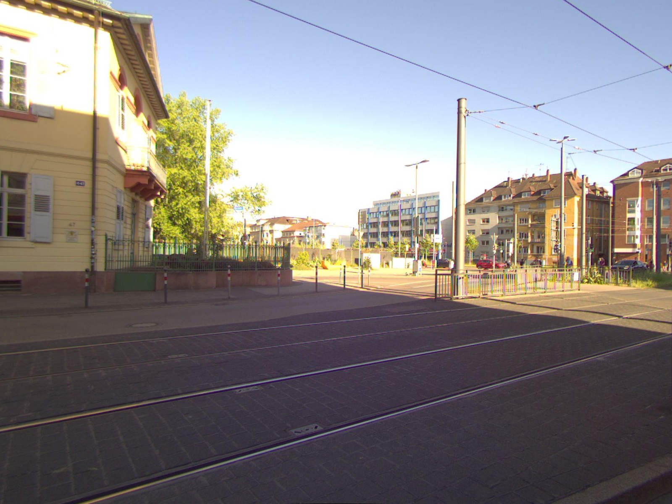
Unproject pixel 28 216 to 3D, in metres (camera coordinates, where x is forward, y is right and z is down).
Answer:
(12.90, -9.52, -1.06)

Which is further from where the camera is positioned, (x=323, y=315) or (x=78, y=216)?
(x=78, y=216)

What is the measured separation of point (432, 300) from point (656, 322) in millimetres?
5187

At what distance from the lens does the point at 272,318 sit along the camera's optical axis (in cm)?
863

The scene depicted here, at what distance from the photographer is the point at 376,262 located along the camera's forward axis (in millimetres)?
56531

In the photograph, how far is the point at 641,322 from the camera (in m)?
8.76

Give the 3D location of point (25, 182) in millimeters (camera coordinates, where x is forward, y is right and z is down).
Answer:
(12874, -9591, -2056)

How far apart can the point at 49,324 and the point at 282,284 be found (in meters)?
9.98

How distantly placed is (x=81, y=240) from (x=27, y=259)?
154cm

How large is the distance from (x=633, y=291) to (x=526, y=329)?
12.0 metres

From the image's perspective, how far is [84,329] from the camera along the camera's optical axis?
7.61m

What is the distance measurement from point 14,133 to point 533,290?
18439 mm

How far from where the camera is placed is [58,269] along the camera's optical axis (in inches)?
526

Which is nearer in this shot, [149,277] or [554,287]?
[149,277]

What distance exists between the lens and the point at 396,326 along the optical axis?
315 inches

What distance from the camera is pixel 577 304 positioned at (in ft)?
39.0

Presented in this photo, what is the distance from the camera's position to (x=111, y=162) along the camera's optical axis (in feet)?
48.6

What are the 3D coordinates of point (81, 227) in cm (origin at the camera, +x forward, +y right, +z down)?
(1371, -838, -77)

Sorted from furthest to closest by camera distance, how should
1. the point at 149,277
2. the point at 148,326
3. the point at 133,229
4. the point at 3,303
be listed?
the point at 133,229, the point at 149,277, the point at 3,303, the point at 148,326

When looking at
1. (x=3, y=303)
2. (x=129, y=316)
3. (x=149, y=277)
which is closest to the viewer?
(x=129, y=316)

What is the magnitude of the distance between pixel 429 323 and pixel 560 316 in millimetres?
3509

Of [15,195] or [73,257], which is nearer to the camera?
[73,257]

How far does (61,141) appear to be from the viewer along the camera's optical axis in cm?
1338
